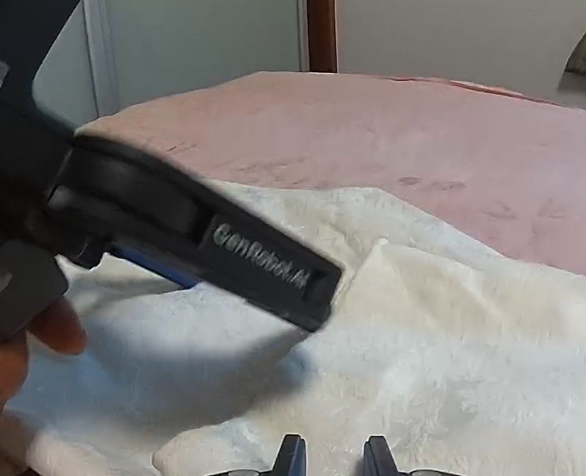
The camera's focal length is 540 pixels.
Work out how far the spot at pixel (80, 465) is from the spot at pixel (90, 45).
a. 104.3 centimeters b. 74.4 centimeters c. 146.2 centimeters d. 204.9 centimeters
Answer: a
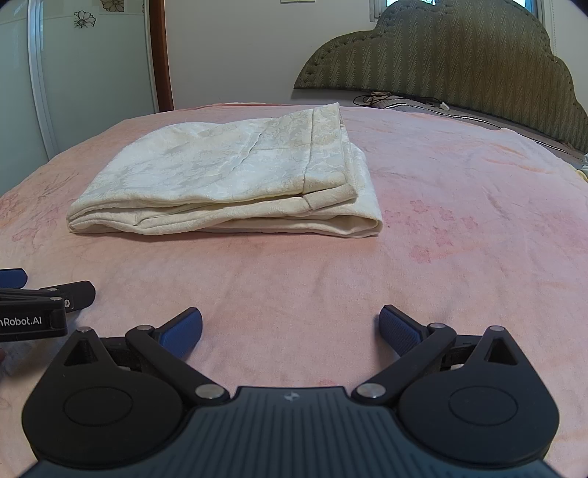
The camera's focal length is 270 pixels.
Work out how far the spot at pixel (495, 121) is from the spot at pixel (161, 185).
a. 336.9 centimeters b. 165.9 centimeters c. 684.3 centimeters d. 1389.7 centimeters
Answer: b
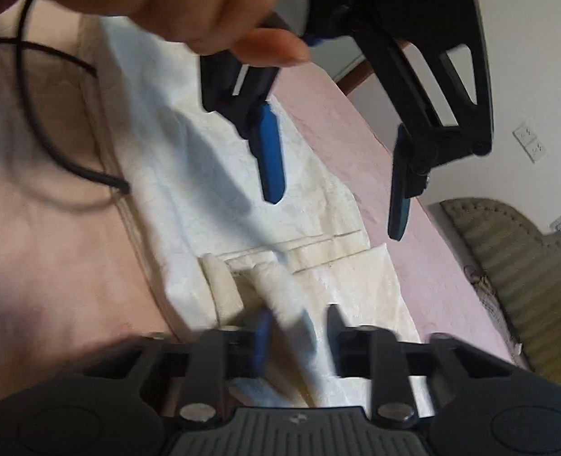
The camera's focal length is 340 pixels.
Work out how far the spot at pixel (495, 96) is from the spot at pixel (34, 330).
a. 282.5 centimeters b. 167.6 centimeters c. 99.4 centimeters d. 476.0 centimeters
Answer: b
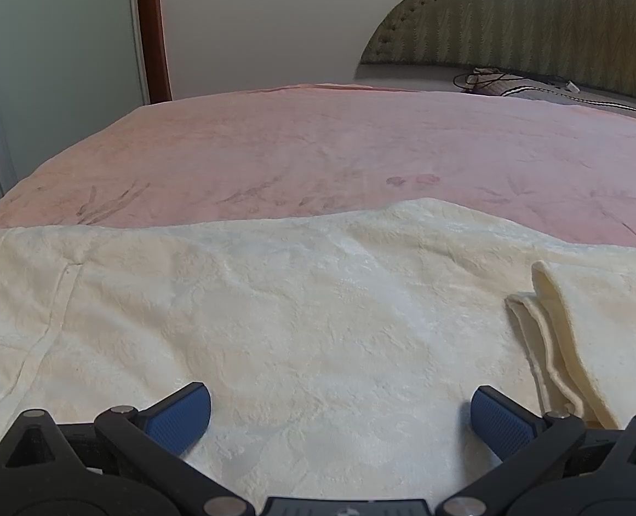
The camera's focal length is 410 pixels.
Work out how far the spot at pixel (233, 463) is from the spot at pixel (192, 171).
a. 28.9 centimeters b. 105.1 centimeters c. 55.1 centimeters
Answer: a
